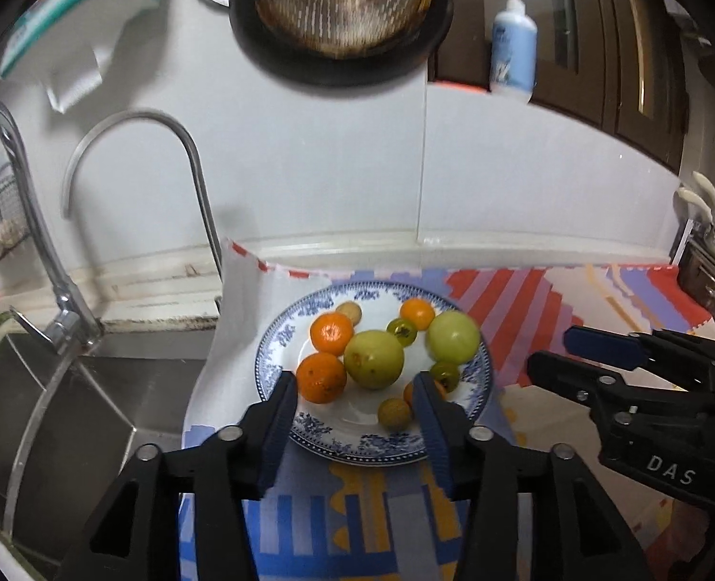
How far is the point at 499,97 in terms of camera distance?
0.868 feet

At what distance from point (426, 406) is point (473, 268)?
32.4 cm

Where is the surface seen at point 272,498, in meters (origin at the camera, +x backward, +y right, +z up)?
(-0.160, -0.059, -0.143)

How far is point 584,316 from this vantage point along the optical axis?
313 millimetres

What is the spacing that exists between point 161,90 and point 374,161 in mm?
271

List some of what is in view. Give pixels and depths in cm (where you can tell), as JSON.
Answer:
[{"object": "steel sink", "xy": [72, 409]}, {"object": "blue bottle", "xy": [513, 45]}, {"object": "tissue box", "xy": [72, 22]}, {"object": "dark pan", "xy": [339, 27]}, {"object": "blue-patterned white plate", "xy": [310, 428], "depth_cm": 20.0}, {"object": "cloth", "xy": [573, 290], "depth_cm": 35.9}]

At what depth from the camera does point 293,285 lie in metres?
0.34

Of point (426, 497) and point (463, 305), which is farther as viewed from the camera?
point (463, 305)

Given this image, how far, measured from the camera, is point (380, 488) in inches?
6.67

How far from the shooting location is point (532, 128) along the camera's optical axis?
0.931 feet

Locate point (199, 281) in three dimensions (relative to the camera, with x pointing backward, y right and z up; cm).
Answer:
(-35.8, -21.4, 1.4)

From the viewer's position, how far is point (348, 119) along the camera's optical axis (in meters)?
0.28

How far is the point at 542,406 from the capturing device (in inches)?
8.44

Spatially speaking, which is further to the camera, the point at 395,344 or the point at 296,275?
the point at 296,275

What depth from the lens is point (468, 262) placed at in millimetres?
378

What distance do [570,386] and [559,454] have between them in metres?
0.05

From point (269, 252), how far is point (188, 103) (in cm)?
21.4

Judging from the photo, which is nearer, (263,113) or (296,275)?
(263,113)
